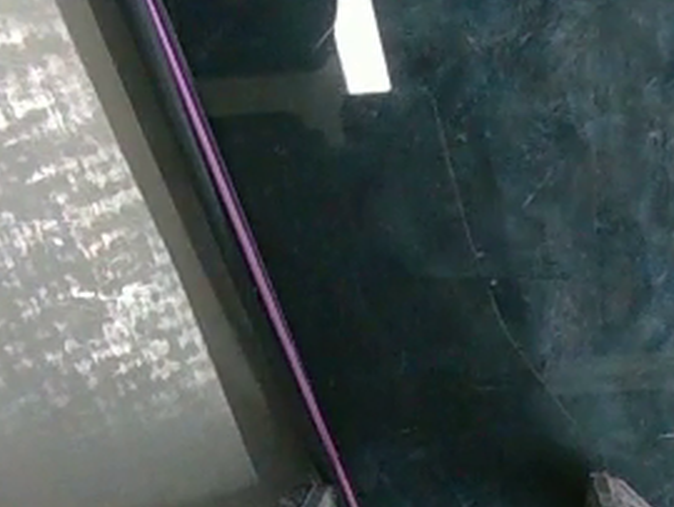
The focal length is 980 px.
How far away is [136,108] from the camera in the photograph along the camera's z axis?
13.1 cm

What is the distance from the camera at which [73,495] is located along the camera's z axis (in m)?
0.127

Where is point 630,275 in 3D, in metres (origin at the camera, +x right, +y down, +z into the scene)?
(0.043, 0.003, 0.141)

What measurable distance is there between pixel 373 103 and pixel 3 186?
4.6cm

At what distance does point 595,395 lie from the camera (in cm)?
14.5

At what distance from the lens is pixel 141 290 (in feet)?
0.433

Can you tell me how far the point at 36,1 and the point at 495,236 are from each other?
0.212 feet

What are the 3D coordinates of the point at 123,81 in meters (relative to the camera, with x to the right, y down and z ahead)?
(-0.026, -0.021, 0.130)

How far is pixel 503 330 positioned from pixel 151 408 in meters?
0.050

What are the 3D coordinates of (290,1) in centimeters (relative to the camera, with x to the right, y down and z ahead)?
(-0.5, -3.0, 12.4)

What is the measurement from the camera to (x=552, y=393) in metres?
0.144

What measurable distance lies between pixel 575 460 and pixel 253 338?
0.053m

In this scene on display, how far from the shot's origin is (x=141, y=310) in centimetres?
13.2

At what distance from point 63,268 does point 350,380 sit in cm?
4.0

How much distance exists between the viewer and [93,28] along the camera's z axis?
0.127m

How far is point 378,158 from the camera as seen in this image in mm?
131

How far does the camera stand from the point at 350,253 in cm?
13.3

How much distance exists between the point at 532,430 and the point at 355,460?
2.8 centimetres
